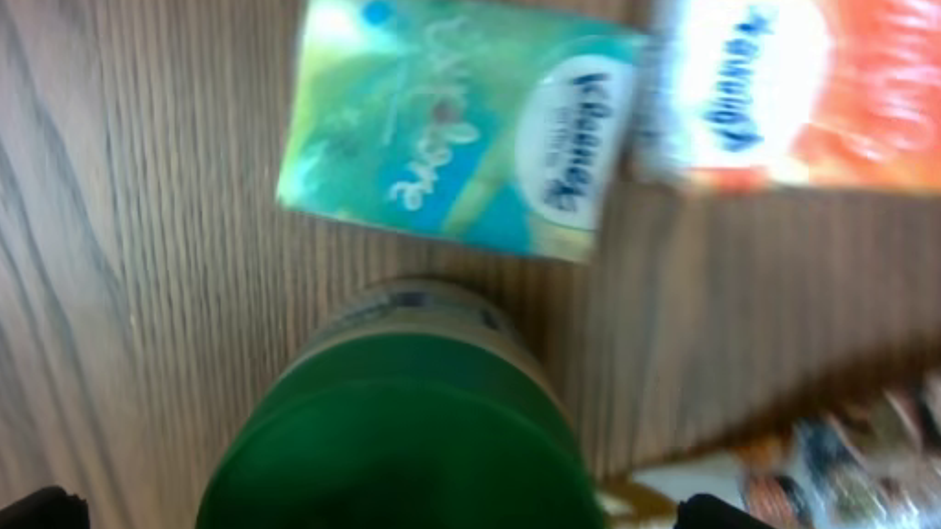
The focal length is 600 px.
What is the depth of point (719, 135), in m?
0.121
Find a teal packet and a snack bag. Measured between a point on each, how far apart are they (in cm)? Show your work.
Teal packet: pixel (464, 94), depth: about 12.6 cm
Snack bag: pixel (820, 83), depth: about 11.6 cm
Difference across the image: about 6.9 cm
Depth difference = 12.6 - 11.6 = 1.0 cm
Total distance = sqrt(difference across the image^2 + depth difference^2) = sqrt(6.9^2 + 1.0^2) = 7.0 cm
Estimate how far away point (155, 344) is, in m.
0.177
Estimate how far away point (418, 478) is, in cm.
8.3
